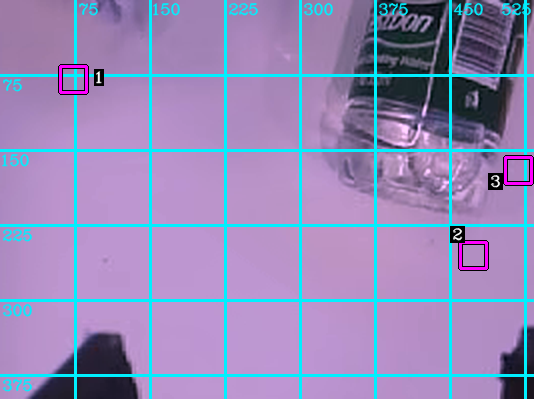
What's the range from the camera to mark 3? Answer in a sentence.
The camera is 41.0 cm from mark 3.

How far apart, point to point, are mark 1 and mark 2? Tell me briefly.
Somewhere around 17.5 cm.

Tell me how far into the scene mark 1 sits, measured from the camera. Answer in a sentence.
It's roughly 36.5 cm from the lens.

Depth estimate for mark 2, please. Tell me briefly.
40.4 cm.

